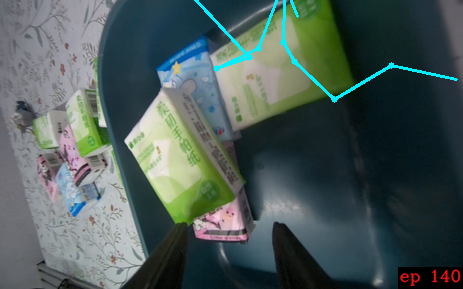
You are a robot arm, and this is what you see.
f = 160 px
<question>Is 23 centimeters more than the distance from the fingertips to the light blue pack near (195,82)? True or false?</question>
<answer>True</answer>
